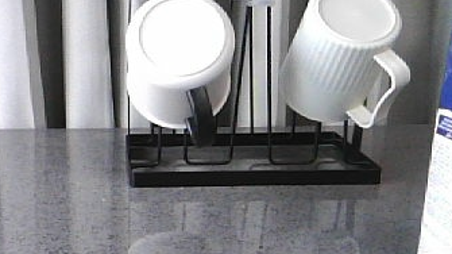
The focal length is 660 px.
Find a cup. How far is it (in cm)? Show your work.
Position in the image: (337, 57)
Edge pixels: (296, 34), (408, 81)
Size in pixels = sqrt((408 - 296)**2 + (81 - 34)**2) = 121 px
True size ~ 9.6 cm
Depth = focal length * true size / size in pixels = 660 * 9.6 / 121 = 52.4 cm
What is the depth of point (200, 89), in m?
0.512
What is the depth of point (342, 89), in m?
0.554
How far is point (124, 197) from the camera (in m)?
0.550
